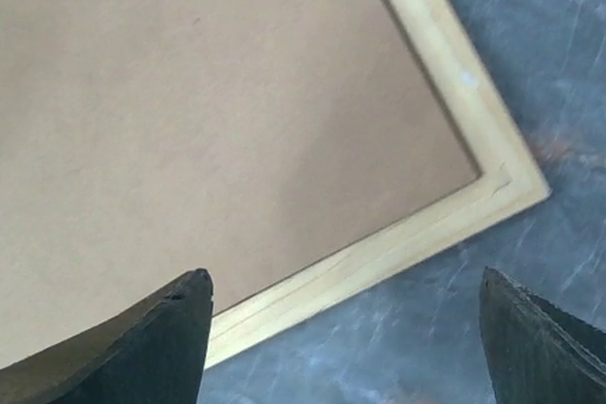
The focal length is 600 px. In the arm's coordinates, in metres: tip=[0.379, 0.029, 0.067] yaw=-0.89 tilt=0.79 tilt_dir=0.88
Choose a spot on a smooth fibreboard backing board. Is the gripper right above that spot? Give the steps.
Smooth fibreboard backing board: pixel (119, 81)
Going straight down, the gripper lands at: (373, 249)
Offset right in the image: about -0.092 m
Offset up in the image: about 0.056 m
Image right, in the arm's axes = (cos(yaw), sin(yaw)) = (cos(-0.89), sin(-0.89)) = (0.629, -0.777)
Image up, in the arm's axes = (-sin(yaw), cos(yaw)) = (0.777, 0.629)
Move = offset right * image right + offset up * image up = -0.092 * (0.629, -0.777) + 0.056 * (0.777, 0.629) = (-0.014, 0.107) m
Goal = tip + move = (0.379, 0.029) + (-0.014, 0.107) = (0.365, 0.136) m
Length of the move = sqrt((-0.014)^2 + 0.107^2) = 0.108 m
Lined up (within 0.02 m)? 0.108 >= 0.02, so no
